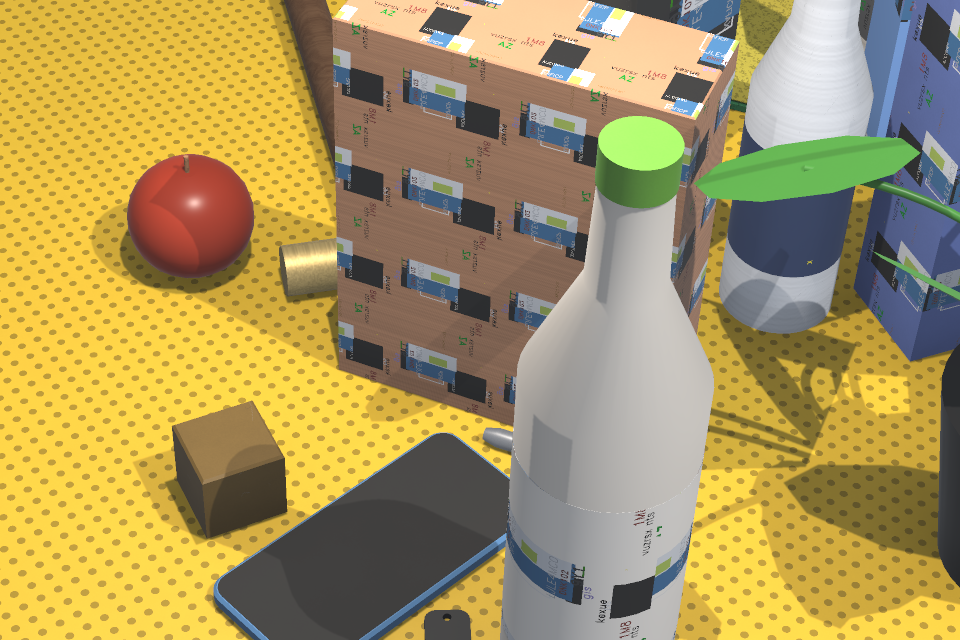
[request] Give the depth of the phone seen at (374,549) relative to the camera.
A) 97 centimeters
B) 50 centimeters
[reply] A
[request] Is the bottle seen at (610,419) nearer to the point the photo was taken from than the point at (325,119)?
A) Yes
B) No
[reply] A
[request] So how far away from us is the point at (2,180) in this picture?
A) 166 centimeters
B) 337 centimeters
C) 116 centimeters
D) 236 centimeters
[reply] C
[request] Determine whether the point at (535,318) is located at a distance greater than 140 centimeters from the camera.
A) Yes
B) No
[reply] B
